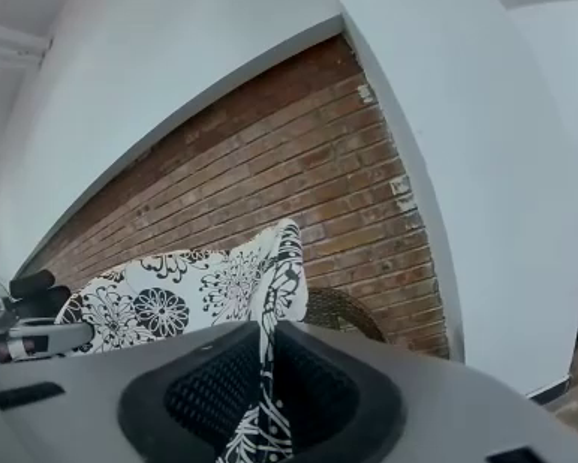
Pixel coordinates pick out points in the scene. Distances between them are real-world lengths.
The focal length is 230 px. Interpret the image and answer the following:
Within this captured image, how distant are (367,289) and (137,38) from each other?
4.575ft

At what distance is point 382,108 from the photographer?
61.8cm

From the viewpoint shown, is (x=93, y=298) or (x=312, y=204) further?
(x=312, y=204)

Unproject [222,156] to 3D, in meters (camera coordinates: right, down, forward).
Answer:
(-0.257, -0.288, 0.816)

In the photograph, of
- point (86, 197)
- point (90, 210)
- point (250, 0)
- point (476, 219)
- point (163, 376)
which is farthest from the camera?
point (90, 210)

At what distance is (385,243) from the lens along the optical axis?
0.727 m

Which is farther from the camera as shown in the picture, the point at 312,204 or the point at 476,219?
the point at 312,204

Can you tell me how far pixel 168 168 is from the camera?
0.898m

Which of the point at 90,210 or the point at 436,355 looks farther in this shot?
the point at 90,210

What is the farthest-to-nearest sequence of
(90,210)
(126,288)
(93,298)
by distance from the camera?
(90,210) → (126,288) → (93,298)

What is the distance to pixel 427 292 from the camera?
2.366 ft

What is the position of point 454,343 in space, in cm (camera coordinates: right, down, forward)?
(56.2, 38.9, 65.0)

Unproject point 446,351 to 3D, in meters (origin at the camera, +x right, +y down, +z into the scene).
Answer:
(0.610, 0.469, 0.740)

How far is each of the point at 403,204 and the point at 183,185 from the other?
0.856m

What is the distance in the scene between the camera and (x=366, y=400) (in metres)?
0.053

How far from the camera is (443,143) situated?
1.468 ft

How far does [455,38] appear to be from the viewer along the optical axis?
1.212ft

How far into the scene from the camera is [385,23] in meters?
0.409

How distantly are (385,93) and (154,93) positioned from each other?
2.646 ft

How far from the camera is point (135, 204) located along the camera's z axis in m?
1.005

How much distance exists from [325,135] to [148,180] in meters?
0.834

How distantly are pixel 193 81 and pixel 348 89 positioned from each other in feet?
1.720

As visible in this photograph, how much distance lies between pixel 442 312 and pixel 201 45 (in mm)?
1262
